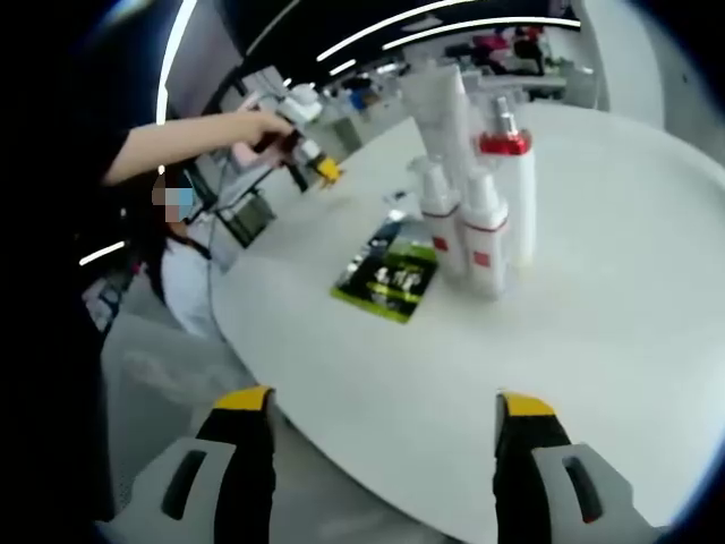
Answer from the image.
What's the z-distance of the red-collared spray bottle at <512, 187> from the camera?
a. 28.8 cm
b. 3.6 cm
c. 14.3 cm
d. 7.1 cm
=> c. 14.3 cm
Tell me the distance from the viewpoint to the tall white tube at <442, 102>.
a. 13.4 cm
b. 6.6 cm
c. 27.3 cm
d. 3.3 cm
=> a. 13.4 cm
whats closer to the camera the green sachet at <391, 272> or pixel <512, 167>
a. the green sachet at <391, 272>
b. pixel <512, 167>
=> b. pixel <512, 167>
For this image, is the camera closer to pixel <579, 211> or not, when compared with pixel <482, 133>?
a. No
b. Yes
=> a. No
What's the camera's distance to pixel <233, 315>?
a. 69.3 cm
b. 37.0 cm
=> b. 37.0 cm
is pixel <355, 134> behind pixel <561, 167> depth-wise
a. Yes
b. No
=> a. Yes
